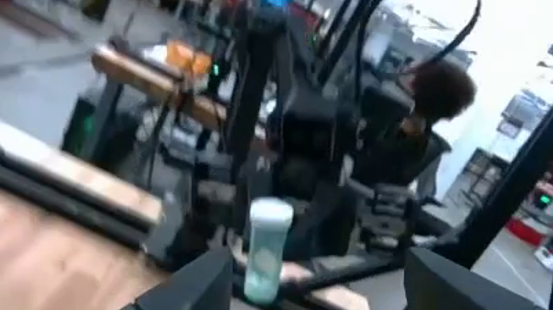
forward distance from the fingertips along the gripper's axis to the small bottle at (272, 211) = 0.178 m
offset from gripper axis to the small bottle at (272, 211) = 0.020 m to the left; 0.058 m down
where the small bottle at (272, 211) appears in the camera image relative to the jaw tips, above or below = above
